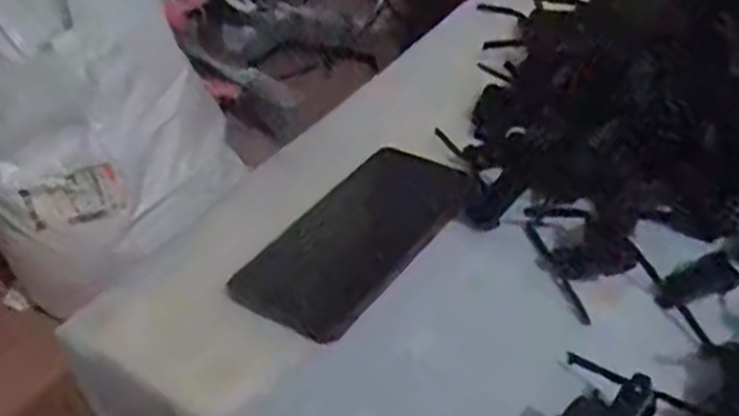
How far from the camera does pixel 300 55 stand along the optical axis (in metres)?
1.719

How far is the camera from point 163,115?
3.397 feet

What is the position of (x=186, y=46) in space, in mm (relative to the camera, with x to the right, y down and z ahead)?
(-336, -296, 1488)

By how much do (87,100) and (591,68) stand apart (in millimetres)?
610

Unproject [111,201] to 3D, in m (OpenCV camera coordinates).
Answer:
(-0.321, -0.008, 1.006)

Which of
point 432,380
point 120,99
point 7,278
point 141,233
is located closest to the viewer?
point 432,380

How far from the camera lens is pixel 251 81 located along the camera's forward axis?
1559 millimetres

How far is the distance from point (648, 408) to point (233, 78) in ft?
4.131

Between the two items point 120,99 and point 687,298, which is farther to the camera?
point 120,99

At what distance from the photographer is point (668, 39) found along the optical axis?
0.534 meters

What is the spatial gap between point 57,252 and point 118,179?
14.0cm

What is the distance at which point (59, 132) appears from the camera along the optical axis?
3.154 feet

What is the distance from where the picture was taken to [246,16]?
151.7cm

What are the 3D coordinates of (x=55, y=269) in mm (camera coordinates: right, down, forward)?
(-415, 81, 1068)

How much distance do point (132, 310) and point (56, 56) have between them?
1.813ft

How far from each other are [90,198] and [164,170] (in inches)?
3.96

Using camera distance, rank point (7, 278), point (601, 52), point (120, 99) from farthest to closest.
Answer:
point (7, 278) → point (120, 99) → point (601, 52)

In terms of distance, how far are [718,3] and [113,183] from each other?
71.9cm

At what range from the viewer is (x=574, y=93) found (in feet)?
1.799

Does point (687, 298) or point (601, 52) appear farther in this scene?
point (601, 52)

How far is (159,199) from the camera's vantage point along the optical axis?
1.049 metres

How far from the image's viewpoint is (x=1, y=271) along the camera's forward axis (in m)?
1.206

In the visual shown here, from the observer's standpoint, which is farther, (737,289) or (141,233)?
(141,233)
